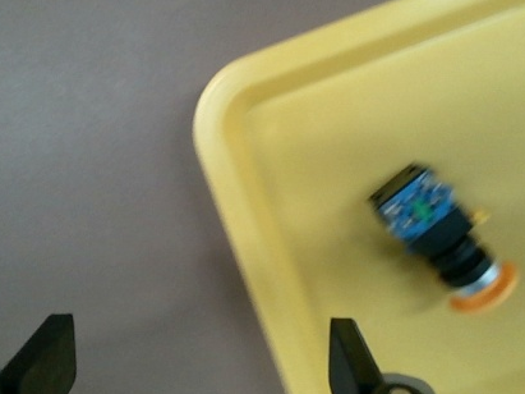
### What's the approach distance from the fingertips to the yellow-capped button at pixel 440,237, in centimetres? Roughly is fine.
The yellow-capped button at pixel 440,237 is 8 centimetres ahead.

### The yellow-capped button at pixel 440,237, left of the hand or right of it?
The answer is right.

